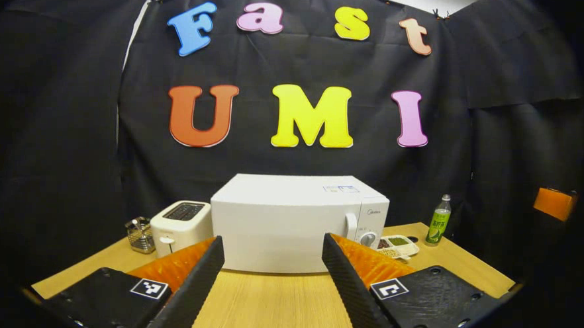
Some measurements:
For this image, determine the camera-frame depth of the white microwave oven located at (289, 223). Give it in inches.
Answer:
17.0 in, roughly.
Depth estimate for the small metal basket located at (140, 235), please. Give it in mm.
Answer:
Looks like 440 mm.
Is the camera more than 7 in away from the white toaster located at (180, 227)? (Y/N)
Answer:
Y
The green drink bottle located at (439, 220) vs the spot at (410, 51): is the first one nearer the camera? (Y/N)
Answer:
Y
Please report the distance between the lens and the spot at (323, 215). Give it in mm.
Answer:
I'd estimate 434 mm.
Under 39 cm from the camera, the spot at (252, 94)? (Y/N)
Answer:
N
